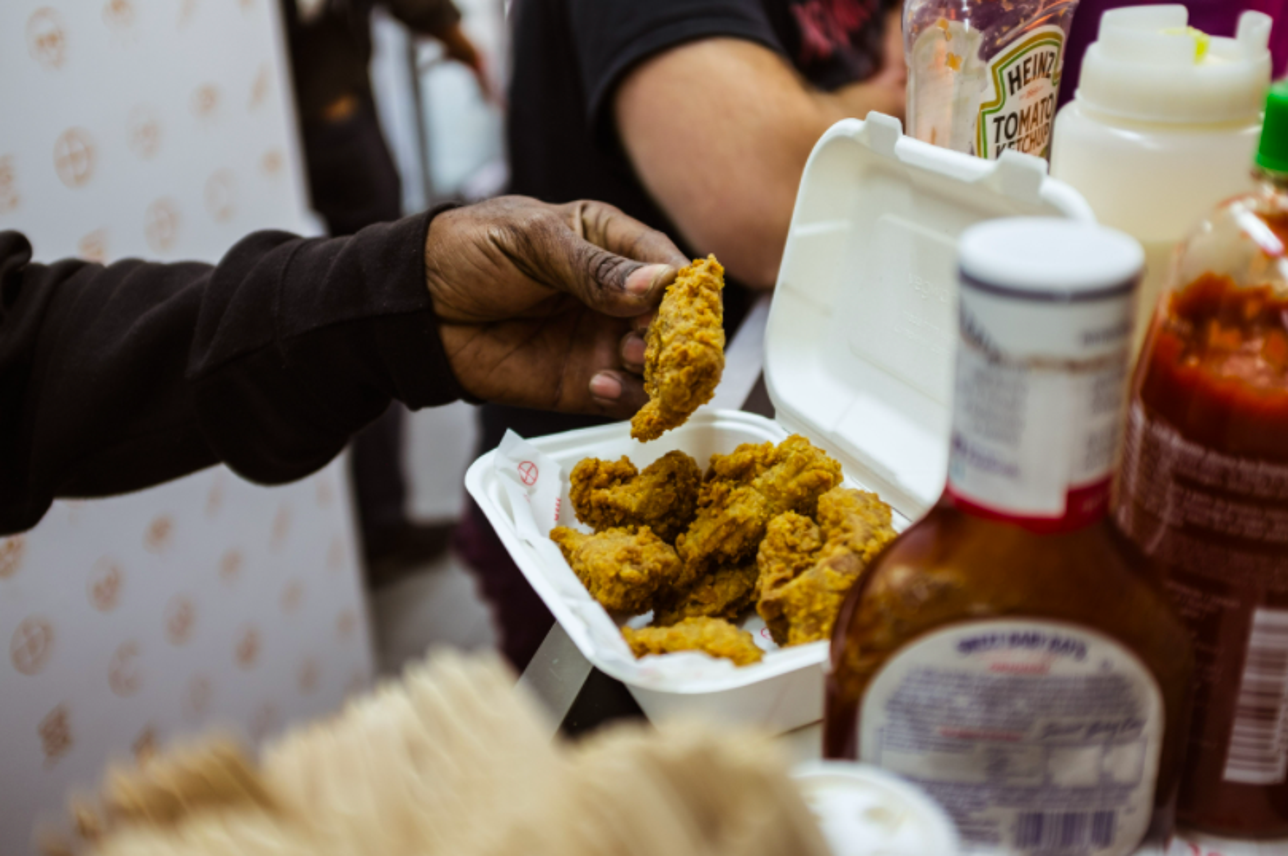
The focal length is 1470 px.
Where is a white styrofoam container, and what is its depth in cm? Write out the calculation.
Position in the image: (819, 385)
Edges: (623, 681), (967, 156)
Span in pixels = sqrt((967 - 623)^2 + (681 - 156)^2) = 628 px
Physical span ≈ 27.8 cm
Distance = focal length * physical span / span in pixels = 1470 * 27.8 / 628 = 65.1 cm
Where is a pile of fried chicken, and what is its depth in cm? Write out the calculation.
Position in the image: (723, 544)
Edges: (561, 548), (892, 538)
Span in pixels = sqrt((892 - 561)^2 + (548 - 538)^2) = 331 px
Physical span ≈ 14.2 cm
Distance = focal length * physical span / span in pixels = 1470 * 14.2 / 331 = 63.1 cm
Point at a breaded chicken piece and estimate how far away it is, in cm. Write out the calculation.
Position in the image: (683, 350)
Edges: (656, 438), (710, 256)
Span in pixels = sqrt((710 - 656)^2 + (438 - 256)^2) = 190 px
Physical span ≈ 8.2 cm
Distance = focal length * physical span / span in pixels = 1470 * 8.2 / 190 = 63.4 cm
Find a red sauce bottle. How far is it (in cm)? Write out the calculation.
Position in the image: (1024, 578)
Edges: (1010, 855), (1038, 220)
Span in pixels = sqrt((1038 - 1010)^2 + (855 - 220)^2) = 636 px
Physical span ≈ 18.6 cm
Distance = focal length * physical span / span in pixels = 1470 * 18.6 / 636 = 43.0 cm
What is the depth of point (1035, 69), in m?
0.599
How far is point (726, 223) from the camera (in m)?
0.908
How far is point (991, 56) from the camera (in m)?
0.602
